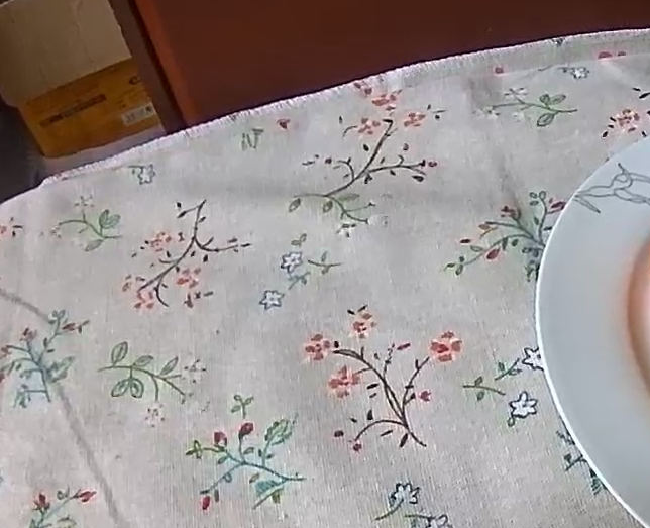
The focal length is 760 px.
Where along the depth axis is the spot at <175, 512>, counting from the camera? (in mm) Just the number.
Answer:
230
Please compare the spot at <614, 83> and the spot at <645, 435> and say which is nearer to the camera.
Answer:
spot at <645, 435>
From the spot at <645, 435>, how far is the spot at <354, 236>? (in mm) Just the number.
Answer:
135
how far is the spot at <175, 512> from the spot at <489, 17> in real life
(in mm) Just the number.
Answer:
244
